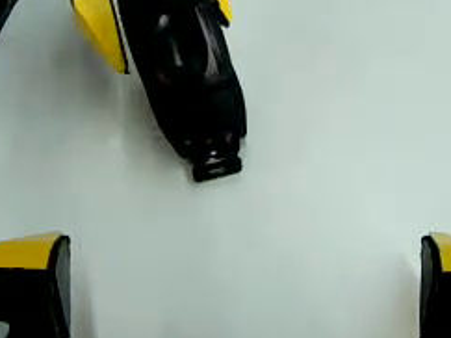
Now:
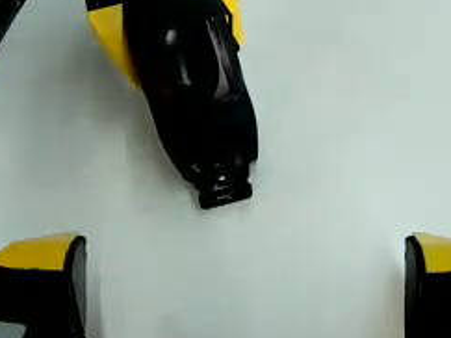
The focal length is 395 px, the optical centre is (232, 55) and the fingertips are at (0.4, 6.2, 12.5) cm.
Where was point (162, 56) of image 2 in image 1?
[155, 41]
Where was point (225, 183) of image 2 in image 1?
[217, 158]
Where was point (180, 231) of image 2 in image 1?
[175, 222]
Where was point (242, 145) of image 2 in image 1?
[232, 124]
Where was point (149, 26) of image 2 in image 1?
[138, 19]
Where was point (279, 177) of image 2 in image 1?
[269, 167]
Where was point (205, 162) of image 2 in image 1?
[197, 139]
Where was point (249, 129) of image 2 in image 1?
[238, 108]
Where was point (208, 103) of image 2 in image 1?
[200, 83]
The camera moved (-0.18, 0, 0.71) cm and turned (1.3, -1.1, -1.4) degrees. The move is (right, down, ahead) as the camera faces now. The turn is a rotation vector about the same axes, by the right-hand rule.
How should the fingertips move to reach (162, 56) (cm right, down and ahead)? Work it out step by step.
Match in image 1: (155, 41)
Lens distortion: small
Corrected for the turn = (155, 41) rotated by (-1.3, 1.1, 1.4) degrees = (163, 48)
Shift in y = 48 - 56 = -8 px, too small to triangulate
Depth by eye ≈ 15.7 cm
Right of the camera = (x - centre x) * depth / focal length = (162 - 232) * 15.7 / 395 = -2.8 cm
Down from the camera = (y - centre y) * depth / focal length = (56 - 55) * 15.7 / 395 = 0.0 cm
Offset = (right, down, depth) - fingertips = (-2.8, 0.0, 15.7) - (0.4, 6.2, 12.5) = (-3.2, -6.2, 3.2) cm
Between the fingers? no
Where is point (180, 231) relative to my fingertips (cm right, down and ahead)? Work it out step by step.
Match in image 1: (175, 222)
Lens distortion: too large to triangulate
Depth by eye ≈ 15.8 cm
Right of the camera ≈ -2.2 cm
Down from the camera ≈ 7.6 cm
Offset = (right, down, depth) - fingertips = (-2.2, 7.6, 15.8) - (0.4, 6.2, 12.5) = (-2.6, 1.4, 3.3) cm
Between the fingers? no
